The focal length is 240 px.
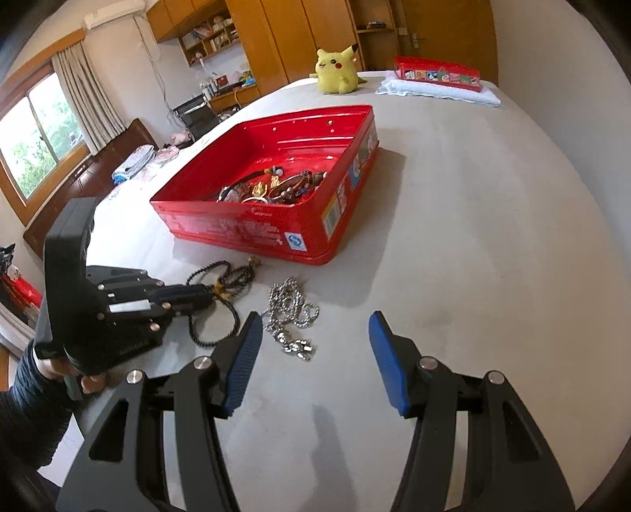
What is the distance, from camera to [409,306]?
0.17 meters

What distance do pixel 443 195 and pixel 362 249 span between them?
11.5cm

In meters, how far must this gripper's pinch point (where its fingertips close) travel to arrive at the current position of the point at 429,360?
0.07

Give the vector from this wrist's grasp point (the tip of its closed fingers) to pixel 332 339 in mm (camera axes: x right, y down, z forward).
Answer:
(10, 21, 35)

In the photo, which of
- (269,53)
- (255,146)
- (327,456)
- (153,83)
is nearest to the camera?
(327,456)

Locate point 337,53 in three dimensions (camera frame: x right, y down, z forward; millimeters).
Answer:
(60, -590, 509)

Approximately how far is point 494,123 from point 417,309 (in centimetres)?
45.9

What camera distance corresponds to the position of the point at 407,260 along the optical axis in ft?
0.63

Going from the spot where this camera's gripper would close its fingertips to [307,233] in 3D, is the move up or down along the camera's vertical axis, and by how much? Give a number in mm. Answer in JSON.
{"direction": "up", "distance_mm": 55}

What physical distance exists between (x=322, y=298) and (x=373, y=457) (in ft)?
0.41

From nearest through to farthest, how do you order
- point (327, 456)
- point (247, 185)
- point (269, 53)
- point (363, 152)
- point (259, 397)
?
point (327, 456), point (259, 397), point (363, 152), point (247, 185), point (269, 53)

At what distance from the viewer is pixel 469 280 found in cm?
16.4

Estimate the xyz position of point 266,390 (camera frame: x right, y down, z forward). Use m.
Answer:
(-0.036, 0.093, 0.149)

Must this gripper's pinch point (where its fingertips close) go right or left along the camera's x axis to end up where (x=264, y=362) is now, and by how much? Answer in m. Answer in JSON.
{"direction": "left", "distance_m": 0.040}

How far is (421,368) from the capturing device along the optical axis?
7.2 centimetres

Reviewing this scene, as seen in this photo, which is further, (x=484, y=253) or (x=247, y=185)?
(x=247, y=185)

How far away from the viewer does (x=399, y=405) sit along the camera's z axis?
0.07 metres

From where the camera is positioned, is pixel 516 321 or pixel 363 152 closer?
pixel 516 321

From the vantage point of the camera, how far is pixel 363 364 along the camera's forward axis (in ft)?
0.48

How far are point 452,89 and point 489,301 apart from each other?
0.60m

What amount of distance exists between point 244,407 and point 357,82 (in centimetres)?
78.9

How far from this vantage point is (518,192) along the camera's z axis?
20.8cm

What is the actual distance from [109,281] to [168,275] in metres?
0.09

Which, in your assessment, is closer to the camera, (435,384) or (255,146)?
(435,384)

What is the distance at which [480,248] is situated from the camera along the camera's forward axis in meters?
0.18

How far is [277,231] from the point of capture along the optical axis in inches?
7.61

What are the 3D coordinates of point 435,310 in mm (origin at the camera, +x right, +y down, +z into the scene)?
(86, 38, 157)
